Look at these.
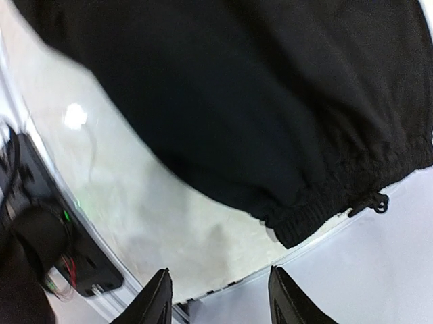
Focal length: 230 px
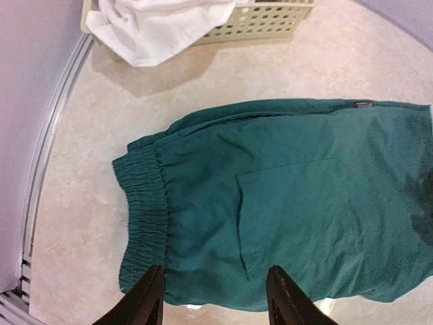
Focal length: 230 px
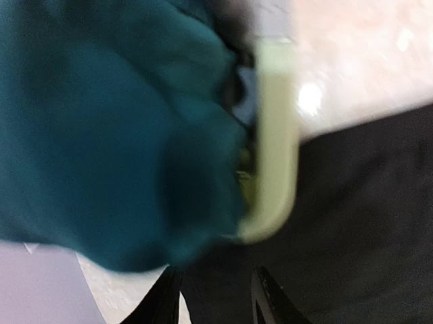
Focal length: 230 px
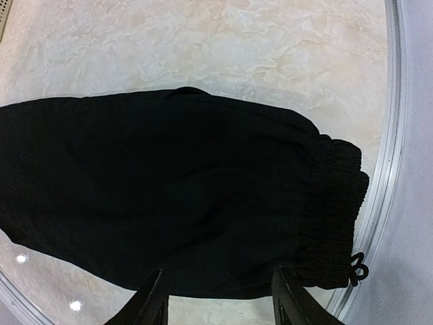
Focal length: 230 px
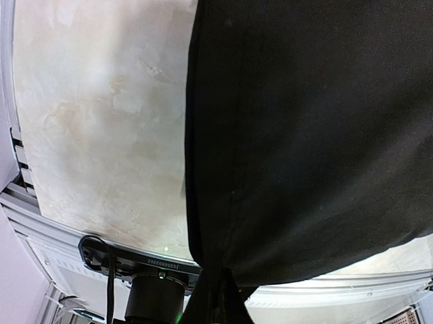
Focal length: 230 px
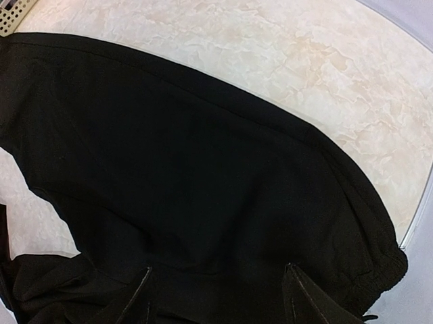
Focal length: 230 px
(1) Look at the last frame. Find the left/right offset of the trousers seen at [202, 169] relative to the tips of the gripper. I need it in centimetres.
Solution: 1.6 cm to the left
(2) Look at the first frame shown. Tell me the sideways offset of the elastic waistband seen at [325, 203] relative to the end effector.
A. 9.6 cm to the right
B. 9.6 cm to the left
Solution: A
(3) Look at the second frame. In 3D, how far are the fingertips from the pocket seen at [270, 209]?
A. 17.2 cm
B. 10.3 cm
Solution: A
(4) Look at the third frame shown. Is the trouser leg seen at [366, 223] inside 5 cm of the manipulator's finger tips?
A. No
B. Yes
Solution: A
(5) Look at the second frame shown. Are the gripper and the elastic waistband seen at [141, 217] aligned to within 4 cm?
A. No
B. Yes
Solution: A
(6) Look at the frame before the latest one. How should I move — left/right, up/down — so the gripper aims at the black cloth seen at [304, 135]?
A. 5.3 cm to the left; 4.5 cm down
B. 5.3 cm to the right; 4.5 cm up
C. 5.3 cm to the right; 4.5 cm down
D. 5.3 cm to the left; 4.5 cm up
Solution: B
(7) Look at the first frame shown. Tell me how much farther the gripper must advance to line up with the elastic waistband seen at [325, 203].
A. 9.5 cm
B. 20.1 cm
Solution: A
